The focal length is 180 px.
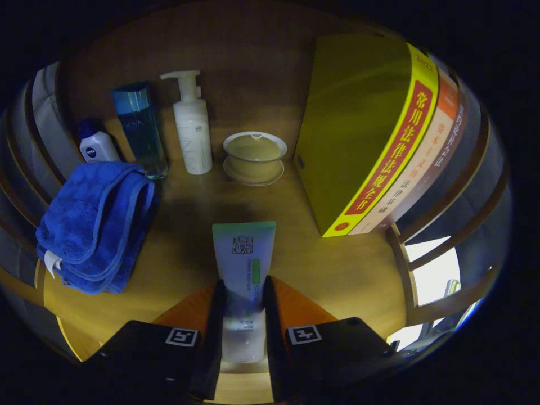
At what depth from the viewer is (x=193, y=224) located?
220 millimetres

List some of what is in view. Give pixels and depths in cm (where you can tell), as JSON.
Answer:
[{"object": "blue cap", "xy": [86, 129]}, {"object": "folded blue towel", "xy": [96, 225], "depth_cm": 11.7}, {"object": "wooden countertop", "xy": [329, 270], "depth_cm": 20.2}, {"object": "tall blue bottle", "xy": [141, 132], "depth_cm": 18.4}, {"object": "white pump bottle", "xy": [192, 126], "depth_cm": 20.9}, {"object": "saucer", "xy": [255, 182], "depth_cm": 26.2}]

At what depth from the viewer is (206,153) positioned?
263 mm

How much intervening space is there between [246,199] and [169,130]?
0.588 ft

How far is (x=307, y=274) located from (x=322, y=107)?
0.232m

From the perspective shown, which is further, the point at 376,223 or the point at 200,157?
the point at 200,157

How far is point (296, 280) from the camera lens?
0.618 ft

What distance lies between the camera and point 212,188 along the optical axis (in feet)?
0.876

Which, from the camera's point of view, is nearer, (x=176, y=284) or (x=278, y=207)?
(x=176, y=284)

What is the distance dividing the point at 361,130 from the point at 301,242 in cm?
16.2

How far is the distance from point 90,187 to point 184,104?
16.1 centimetres

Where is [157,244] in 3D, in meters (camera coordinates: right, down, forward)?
(-0.137, 0.059, 0.190)

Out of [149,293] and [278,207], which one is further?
[278,207]

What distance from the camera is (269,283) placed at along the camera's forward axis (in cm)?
12.2

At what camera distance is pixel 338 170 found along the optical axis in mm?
189

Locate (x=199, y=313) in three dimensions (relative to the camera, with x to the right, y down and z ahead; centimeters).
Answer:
(-3.7, 7.2, 8.0)

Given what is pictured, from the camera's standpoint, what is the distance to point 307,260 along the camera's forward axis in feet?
0.679

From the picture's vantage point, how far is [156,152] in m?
0.229
